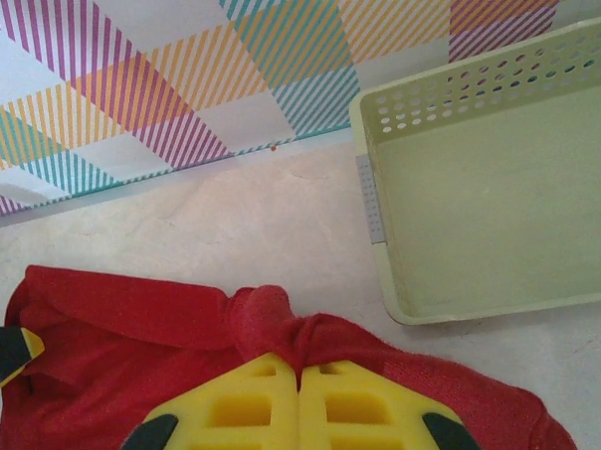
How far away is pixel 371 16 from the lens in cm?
32.7

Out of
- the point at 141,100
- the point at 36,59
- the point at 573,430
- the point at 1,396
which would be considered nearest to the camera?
the point at 573,430

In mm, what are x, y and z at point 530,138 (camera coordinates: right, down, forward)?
(219, -82, 373)

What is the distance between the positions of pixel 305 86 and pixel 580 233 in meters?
0.283

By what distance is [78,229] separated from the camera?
0.522 m

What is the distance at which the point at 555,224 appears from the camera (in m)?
0.344

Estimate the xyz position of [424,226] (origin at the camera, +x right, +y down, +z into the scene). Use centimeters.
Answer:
(11.9, 0.2, 37.8)

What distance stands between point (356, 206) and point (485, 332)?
16.7 centimetres

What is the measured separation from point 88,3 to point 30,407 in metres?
0.423

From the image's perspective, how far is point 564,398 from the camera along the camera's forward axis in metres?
0.304

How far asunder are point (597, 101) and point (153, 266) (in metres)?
0.490

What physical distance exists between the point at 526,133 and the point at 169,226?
40.1cm

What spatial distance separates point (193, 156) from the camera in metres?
0.496

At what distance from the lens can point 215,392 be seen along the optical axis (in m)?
0.070

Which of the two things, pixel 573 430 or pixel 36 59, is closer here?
pixel 573 430

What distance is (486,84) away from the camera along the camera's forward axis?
35.7 cm

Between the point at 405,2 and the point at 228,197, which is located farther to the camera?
the point at 228,197

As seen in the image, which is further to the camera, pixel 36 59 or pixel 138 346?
pixel 138 346

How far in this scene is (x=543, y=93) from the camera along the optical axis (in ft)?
1.227

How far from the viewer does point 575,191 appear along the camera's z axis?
34.7 cm

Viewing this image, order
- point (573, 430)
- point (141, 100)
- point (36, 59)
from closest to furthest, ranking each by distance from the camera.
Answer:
point (573, 430) < point (36, 59) < point (141, 100)

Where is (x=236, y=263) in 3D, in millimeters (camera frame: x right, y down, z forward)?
(-71, 43, 431)

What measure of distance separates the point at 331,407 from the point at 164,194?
466mm
